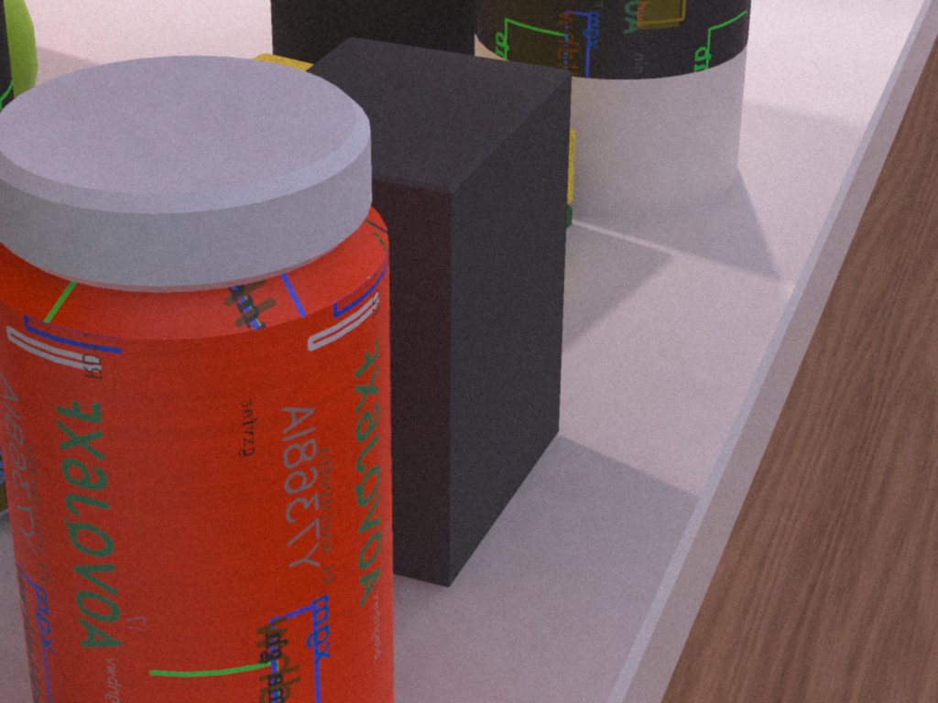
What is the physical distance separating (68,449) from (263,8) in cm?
41.8

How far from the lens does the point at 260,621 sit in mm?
297

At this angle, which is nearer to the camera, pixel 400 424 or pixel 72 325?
pixel 72 325

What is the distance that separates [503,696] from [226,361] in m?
0.110

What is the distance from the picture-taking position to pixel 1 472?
1.293 ft

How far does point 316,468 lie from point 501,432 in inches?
4.30

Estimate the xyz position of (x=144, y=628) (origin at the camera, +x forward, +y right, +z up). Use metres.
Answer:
(0.295, -0.049, -0.042)

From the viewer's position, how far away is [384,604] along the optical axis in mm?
321

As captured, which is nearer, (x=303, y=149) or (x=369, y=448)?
(x=303, y=149)

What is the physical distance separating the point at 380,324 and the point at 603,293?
0.205 meters

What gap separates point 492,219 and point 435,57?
0.050 metres

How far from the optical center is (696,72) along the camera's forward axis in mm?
520

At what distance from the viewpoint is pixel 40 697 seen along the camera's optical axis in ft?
1.047

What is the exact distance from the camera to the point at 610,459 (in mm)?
427

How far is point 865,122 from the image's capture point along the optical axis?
59.5 centimetres

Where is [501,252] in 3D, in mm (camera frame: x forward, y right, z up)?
(374, 6, 19)

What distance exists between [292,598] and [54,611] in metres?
0.038

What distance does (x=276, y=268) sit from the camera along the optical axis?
27.4cm

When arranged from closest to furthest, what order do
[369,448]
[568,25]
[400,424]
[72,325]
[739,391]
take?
1. [72,325]
2. [369,448]
3. [400,424]
4. [739,391]
5. [568,25]

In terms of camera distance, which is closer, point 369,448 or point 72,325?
point 72,325

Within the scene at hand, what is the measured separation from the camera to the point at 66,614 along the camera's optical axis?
0.301 metres

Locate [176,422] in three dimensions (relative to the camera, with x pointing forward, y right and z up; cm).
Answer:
(27.7, -4.1, -1.0)

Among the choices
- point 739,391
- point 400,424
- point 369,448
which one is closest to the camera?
point 369,448
